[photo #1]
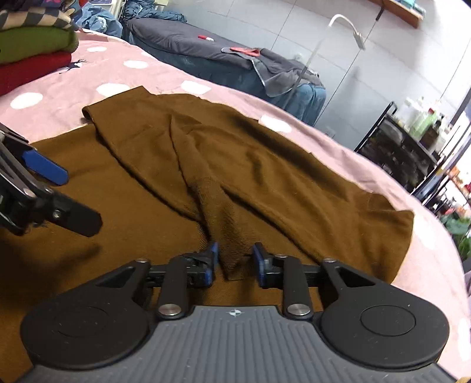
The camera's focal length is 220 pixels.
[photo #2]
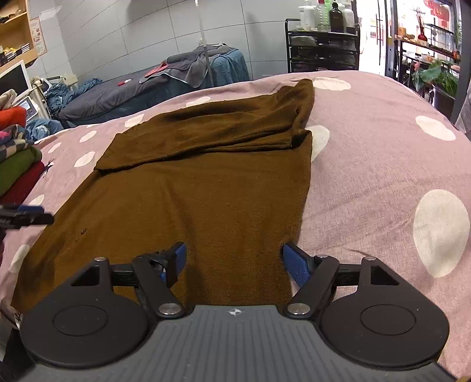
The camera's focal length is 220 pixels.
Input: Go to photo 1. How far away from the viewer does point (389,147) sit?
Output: Approx. 751 millimeters
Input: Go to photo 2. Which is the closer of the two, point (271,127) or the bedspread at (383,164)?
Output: The bedspread at (383,164)
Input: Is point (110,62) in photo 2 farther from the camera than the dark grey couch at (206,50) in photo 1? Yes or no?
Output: Yes
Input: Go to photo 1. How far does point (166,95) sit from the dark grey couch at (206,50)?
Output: Approx. 715 millimeters
